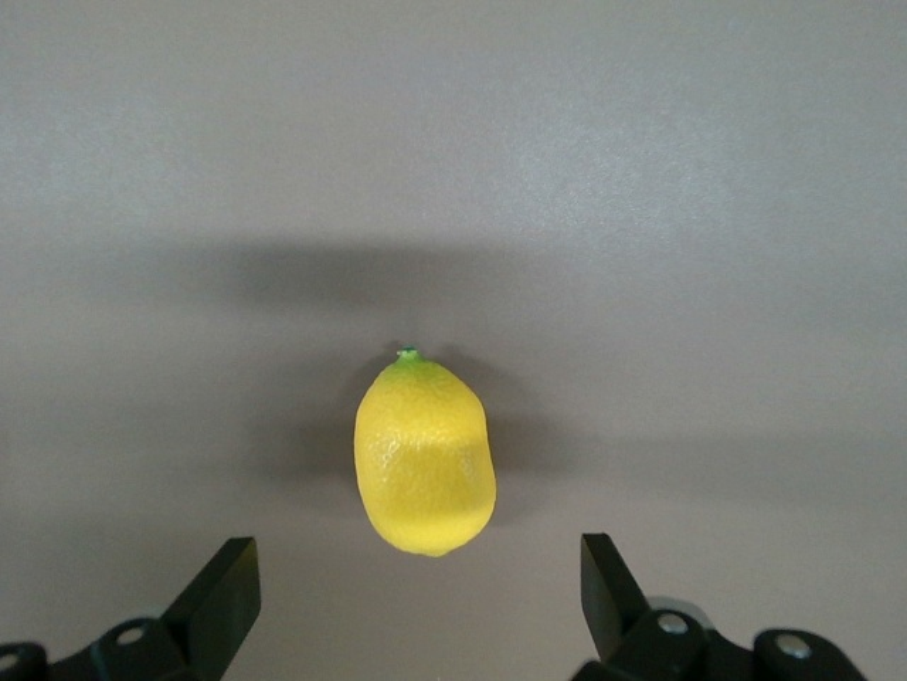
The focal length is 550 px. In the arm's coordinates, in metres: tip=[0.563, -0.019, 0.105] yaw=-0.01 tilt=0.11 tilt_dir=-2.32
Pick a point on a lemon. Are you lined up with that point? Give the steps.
Lemon: at (420, 443)
Spot straight below the gripper: (439, 462)
Offset right in the image ≈ -0.008 m
Offset up in the image ≈ 0.007 m
Image right, in the arm's axes = (cos(yaw), sin(yaw)) = (cos(-0.01), sin(-0.01)) = (1.000, -0.010)
Image up, in the arm's axes = (-sin(yaw), cos(yaw)) = (0.010, 1.000)
Move = offset right · image right + offset up · image up = -0.008 · (1.000, -0.010) + 0.007 · (0.010, 1.000) = (-0.008, 0.007) m
Goal = tip + move = (0.563, -0.019) + (-0.008, 0.007) = (0.555, -0.012) m
Length of the move = √((-0.008)² + 0.007²) = 0.011 m
Lined up (within 0.02 m)? 0.011 < 0.02, so yes
